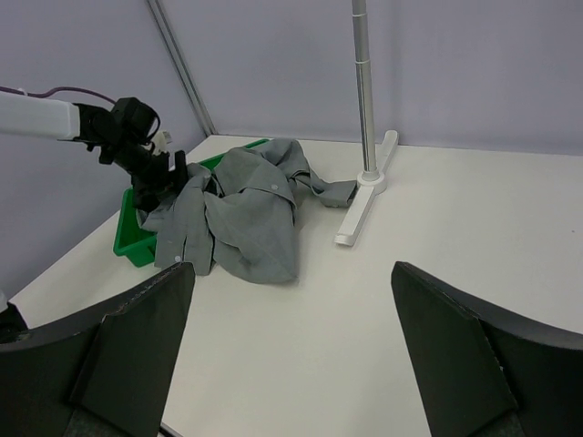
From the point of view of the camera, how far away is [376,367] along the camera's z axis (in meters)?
0.452

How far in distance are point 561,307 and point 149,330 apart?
521 millimetres

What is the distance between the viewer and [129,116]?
1.995ft

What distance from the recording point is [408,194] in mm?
689

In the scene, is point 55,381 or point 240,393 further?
point 240,393

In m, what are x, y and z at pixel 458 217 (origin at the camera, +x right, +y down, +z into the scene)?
(0.282, -0.009, 0.612)

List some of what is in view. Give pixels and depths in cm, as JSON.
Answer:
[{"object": "shirt", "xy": [246, 214], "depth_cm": 60.0}]

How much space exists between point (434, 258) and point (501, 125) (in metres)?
0.353

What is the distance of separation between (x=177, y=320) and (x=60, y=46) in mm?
898

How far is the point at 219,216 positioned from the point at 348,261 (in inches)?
9.05

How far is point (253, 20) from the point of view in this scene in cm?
82.3

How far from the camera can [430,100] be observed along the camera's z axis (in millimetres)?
748

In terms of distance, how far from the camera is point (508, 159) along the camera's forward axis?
2.280ft

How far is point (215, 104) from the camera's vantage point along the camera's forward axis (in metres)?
1.073

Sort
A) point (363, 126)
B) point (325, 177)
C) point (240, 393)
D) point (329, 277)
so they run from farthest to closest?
1. point (325, 177)
2. point (363, 126)
3. point (329, 277)
4. point (240, 393)

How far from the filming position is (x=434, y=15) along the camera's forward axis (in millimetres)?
639

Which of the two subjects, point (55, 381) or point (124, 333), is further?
point (124, 333)

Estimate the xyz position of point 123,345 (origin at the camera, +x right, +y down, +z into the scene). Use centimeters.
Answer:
(-4.4, 3.1, 9.0)
